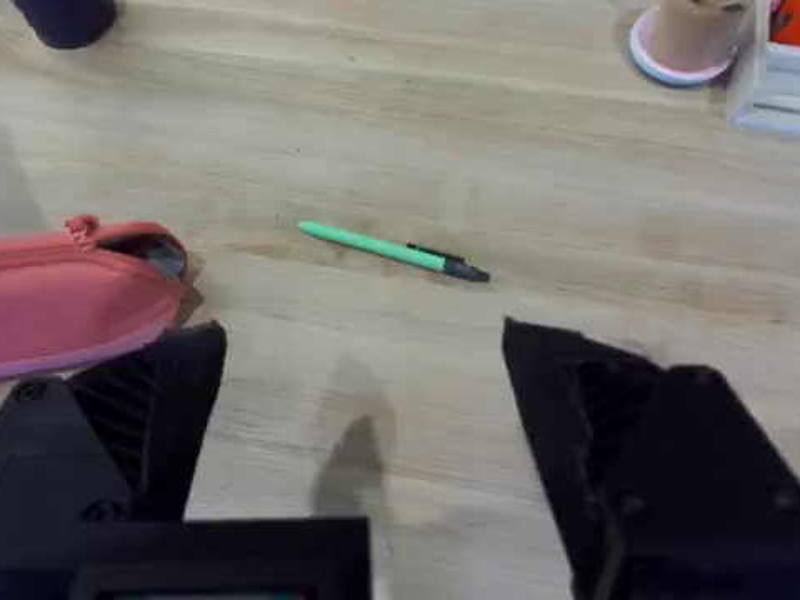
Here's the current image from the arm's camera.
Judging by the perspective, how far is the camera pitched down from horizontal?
about 70°

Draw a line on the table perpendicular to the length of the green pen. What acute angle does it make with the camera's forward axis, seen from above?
about 18°

